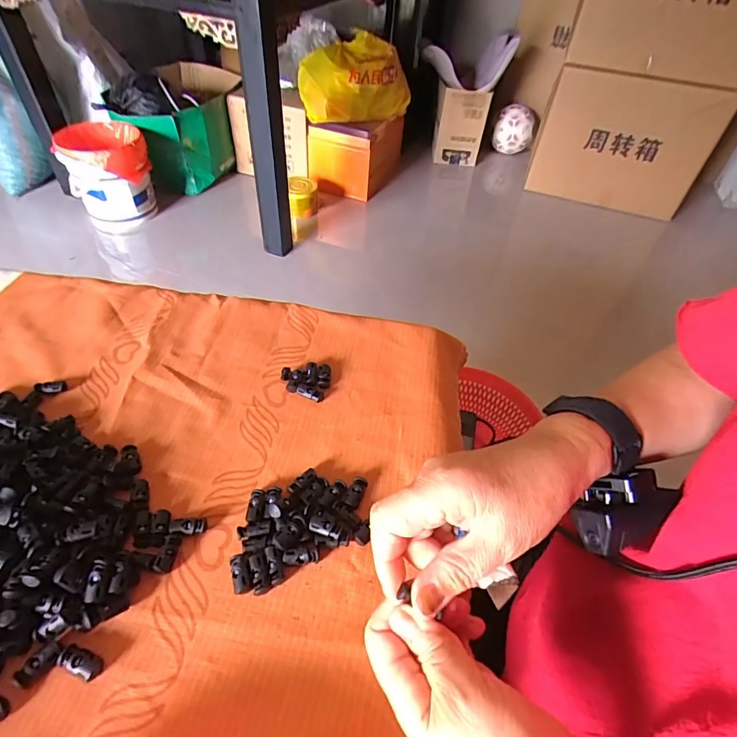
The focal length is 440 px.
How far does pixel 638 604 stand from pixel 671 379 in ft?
0.515

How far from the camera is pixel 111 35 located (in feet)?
5.892

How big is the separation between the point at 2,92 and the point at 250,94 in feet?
3.075

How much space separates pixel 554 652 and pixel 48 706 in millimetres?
331

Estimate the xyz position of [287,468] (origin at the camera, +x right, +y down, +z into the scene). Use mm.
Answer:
(-74, 90, 401)

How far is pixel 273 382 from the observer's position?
472mm

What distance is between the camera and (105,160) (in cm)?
132.0

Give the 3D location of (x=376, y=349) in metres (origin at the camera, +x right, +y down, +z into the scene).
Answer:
(0.009, -0.022, 0.516)

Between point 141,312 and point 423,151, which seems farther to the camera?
point 423,151

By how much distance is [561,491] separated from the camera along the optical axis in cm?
25.4

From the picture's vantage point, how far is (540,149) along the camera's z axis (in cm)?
202.0

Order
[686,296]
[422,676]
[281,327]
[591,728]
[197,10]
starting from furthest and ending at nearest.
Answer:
1. [686,296]
2. [197,10]
3. [281,327]
4. [591,728]
5. [422,676]

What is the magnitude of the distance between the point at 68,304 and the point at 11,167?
151.9 cm

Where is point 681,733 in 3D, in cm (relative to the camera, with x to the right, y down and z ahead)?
(14.9, 17.4, 21.2)

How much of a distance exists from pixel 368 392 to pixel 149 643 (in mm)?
275

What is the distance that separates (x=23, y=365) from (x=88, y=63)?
164.7cm

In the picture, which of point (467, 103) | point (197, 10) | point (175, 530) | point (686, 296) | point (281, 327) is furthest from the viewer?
point (686, 296)

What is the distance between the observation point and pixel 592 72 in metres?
1.723

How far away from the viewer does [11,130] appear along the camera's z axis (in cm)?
151.2

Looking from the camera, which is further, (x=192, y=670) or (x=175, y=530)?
(x=175, y=530)

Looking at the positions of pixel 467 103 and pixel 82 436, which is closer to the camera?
pixel 82 436

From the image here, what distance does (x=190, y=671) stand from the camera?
0.295 m

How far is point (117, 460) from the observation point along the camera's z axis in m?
0.384
